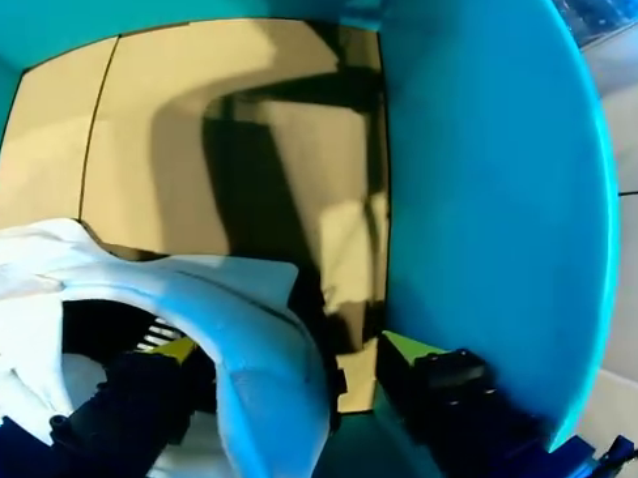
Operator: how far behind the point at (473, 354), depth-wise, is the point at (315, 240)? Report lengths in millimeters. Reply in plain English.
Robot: About 79 mm.
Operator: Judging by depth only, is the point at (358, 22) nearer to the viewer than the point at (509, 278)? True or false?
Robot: false
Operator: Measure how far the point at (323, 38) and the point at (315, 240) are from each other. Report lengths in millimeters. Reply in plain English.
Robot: The distance is about 147 mm.
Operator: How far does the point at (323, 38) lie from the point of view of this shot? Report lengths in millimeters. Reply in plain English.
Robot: Depth: 164 mm.
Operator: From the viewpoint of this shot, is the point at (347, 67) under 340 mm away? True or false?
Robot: true
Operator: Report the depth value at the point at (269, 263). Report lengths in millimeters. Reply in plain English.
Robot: I'd say 154 mm.
